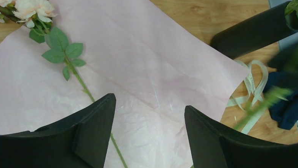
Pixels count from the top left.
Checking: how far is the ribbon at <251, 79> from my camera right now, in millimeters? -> 559 millimeters
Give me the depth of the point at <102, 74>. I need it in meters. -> 0.409 meters
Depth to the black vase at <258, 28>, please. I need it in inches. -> 15.3 inches
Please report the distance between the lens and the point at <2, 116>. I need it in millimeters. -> 332 millimeters
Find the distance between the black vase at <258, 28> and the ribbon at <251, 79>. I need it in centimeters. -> 22.4 centimeters
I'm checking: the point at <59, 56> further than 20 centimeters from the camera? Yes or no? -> yes
